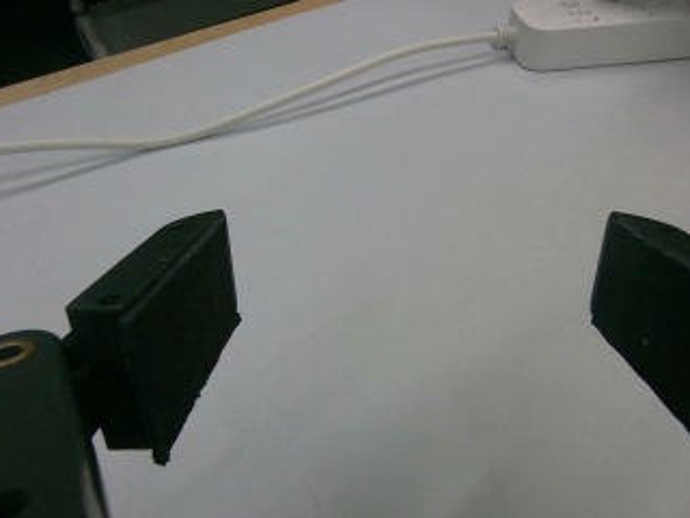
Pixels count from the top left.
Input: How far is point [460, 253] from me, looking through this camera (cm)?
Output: Estimated at 22.4 cm.
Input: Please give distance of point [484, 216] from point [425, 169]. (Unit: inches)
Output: It's about 2.1 in.
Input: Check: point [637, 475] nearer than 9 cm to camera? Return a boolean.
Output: false
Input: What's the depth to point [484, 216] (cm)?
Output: It's roughly 24.0 cm from the lens.
